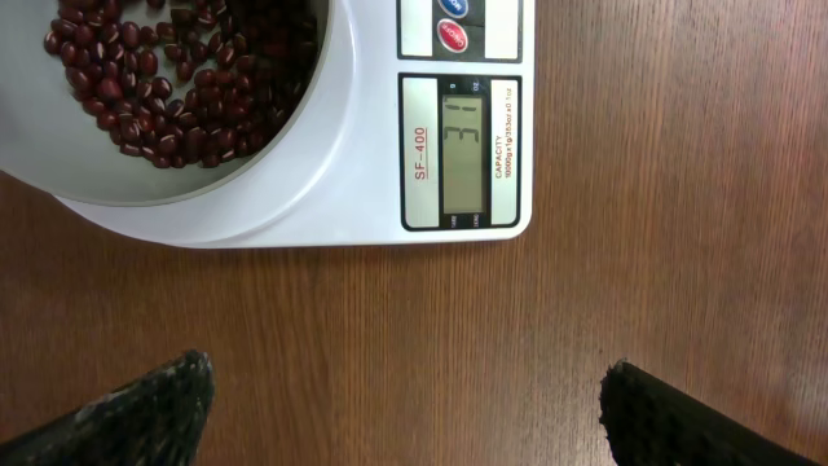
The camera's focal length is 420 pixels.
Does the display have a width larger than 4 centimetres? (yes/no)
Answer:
No
